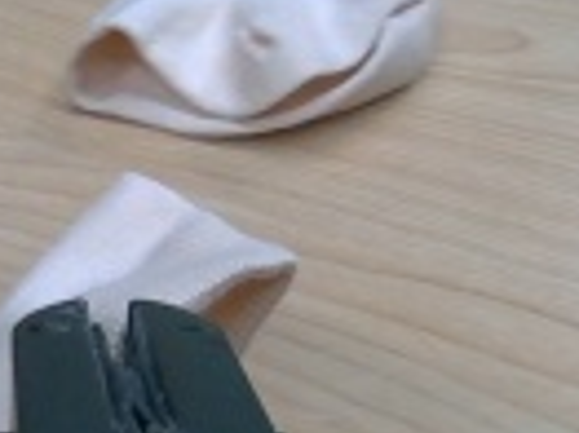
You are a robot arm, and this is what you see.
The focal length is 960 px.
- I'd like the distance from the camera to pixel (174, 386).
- Estimated at 3.3 in.
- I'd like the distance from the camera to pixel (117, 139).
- Estimated at 10.3 in.
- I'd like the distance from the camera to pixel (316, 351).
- Estimated at 8.2 in.
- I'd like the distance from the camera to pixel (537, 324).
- Estimated at 8.5 in.
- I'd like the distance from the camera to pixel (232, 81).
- Estimated at 10.3 in.
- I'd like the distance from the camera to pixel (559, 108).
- Estimated at 10.7 in.
